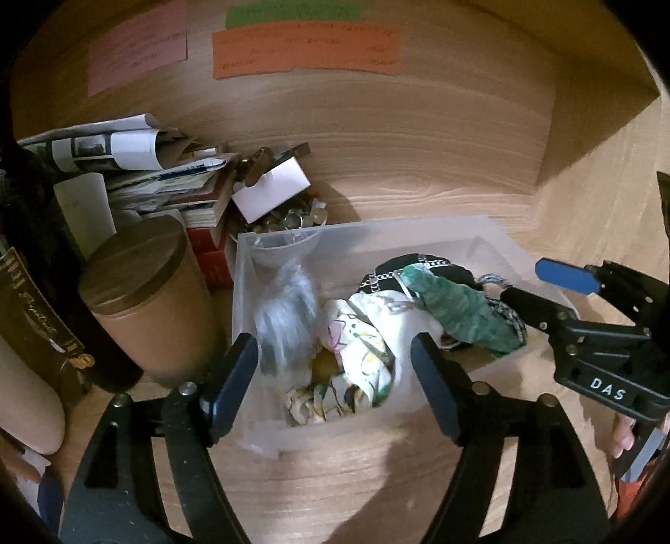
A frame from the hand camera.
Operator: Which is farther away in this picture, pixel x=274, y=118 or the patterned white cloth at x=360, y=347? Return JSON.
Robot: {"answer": "pixel x=274, y=118"}
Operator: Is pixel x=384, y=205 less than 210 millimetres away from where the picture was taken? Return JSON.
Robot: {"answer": false}
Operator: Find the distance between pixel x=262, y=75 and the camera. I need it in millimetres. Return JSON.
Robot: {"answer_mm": 207}
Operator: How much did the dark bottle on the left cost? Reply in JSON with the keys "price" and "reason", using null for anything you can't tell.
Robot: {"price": null, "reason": "I can't tell what the bottle cost from the photo."}
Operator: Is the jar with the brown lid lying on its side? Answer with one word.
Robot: No
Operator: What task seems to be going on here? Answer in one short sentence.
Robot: Fabric items seem to be getting sorted into or out of a clear plastic bin with grippers.
